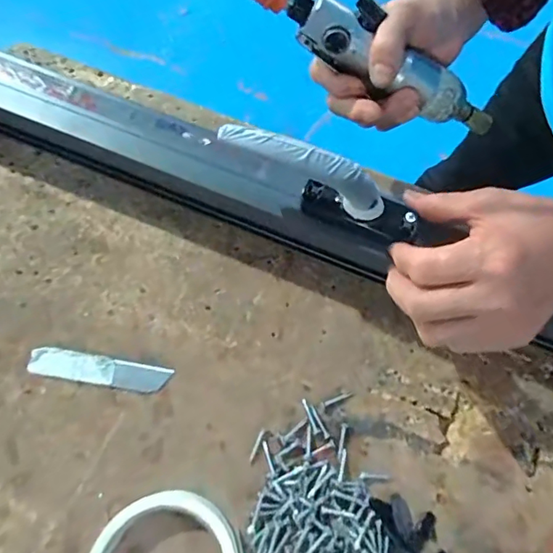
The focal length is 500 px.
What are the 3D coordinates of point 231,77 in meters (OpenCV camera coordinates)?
(-0.154, -0.684, 1.616)

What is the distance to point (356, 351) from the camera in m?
0.400

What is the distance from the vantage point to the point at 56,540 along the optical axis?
37.8 centimetres

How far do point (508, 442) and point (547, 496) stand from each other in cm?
3.9

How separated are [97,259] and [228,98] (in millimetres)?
1406

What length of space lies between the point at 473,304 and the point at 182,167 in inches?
9.09

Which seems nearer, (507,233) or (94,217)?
(507,233)

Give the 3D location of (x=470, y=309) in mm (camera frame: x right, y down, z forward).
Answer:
(114, 18, 289)

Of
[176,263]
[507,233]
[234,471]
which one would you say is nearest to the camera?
[507,233]

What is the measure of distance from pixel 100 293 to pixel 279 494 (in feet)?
0.668

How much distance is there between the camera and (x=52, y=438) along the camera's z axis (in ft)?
1.303

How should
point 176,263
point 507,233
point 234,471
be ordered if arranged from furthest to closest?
point 176,263, point 234,471, point 507,233

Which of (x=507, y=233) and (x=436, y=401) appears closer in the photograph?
(x=507, y=233)

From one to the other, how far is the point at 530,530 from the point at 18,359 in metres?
0.385

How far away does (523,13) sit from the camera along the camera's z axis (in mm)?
365

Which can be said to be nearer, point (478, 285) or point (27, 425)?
point (478, 285)

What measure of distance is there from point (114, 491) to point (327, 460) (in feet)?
0.482

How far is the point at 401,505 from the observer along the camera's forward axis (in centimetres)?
37.1

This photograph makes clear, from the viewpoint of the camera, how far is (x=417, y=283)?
0.303m

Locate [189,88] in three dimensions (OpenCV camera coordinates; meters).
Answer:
(-0.294, -0.644, 1.625)

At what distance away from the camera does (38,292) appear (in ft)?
1.396

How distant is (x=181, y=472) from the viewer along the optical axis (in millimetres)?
384

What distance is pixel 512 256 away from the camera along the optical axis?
269 mm
